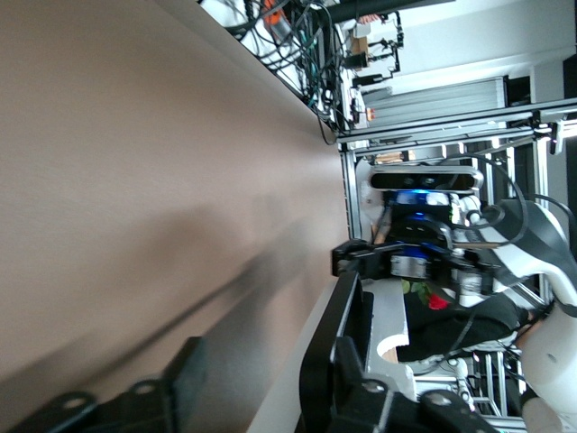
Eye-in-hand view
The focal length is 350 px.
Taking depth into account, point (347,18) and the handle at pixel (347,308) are 1096mm apart.
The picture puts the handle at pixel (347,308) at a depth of 204mm.
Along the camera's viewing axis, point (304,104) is 871mm out.
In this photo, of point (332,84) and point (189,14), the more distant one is point (332,84).
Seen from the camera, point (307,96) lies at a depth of 894mm.
